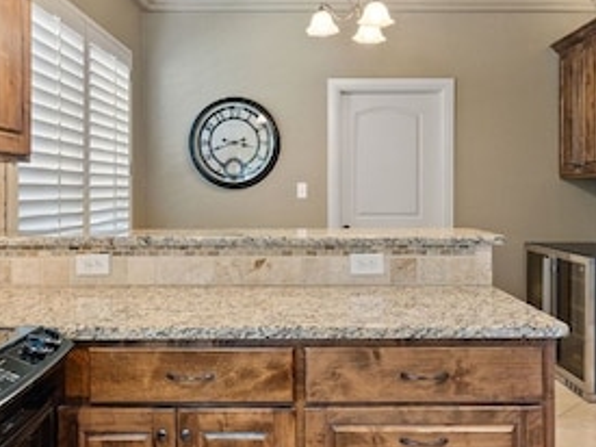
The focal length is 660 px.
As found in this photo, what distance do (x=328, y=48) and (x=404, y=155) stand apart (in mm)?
991

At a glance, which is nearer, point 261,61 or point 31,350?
point 31,350

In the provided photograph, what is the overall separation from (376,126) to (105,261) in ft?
10.3

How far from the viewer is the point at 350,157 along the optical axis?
16.5ft

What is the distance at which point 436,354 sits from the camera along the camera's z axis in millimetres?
1671

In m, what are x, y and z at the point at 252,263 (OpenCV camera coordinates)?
(-0.16, 0.14, 2.28)

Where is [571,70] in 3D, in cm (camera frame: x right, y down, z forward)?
(195, -110, 474)

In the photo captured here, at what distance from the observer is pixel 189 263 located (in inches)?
89.3

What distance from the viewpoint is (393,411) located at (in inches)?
65.9

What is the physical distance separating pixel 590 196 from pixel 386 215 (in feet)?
5.08

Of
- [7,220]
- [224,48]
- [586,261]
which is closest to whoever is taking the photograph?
[7,220]

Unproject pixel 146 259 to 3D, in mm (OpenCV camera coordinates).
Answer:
(-525, 121, 2272)

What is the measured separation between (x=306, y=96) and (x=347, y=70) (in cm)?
37

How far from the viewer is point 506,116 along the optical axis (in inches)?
197

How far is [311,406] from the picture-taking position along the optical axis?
1.67 metres

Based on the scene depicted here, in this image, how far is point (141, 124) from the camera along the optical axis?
485 cm

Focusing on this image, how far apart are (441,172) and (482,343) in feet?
11.4

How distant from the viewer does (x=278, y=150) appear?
195 inches

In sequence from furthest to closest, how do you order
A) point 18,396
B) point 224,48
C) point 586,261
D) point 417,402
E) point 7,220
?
point 224,48 > point 586,261 > point 7,220 > point 417,402 > point 18,396

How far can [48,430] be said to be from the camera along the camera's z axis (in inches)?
63.0

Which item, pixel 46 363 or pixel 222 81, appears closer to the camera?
pixel 46 363

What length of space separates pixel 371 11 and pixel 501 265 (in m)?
2.72

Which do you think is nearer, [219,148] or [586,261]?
[586,261]
